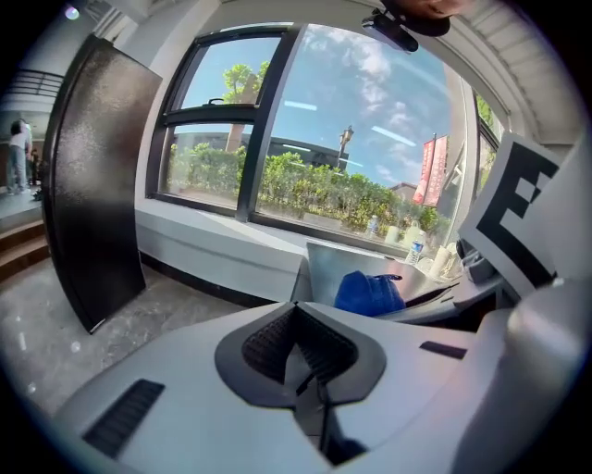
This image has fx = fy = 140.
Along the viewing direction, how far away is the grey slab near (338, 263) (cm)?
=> Looks like 33.4 cm.
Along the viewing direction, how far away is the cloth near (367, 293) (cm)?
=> Looks like 13.2 cm.
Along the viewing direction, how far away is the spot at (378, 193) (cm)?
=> Looks like 86.2 cm.
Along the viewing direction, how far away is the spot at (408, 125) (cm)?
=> Looks like 69.4 cm.
